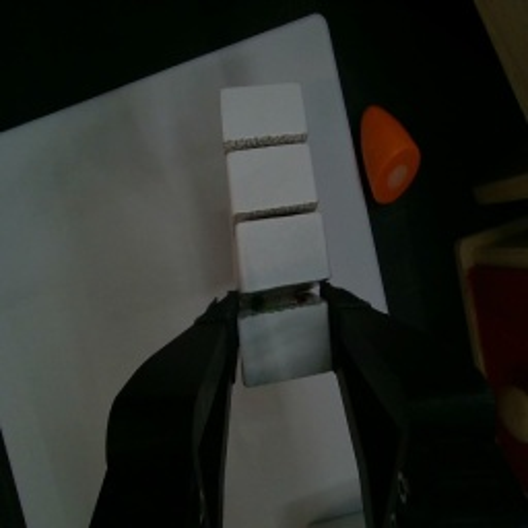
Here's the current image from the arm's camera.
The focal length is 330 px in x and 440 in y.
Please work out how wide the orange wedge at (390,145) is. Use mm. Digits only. 30
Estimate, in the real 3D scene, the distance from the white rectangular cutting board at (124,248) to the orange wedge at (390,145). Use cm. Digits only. 15.7
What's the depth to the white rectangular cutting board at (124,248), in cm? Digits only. 18.4
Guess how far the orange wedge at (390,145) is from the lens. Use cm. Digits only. 18.1
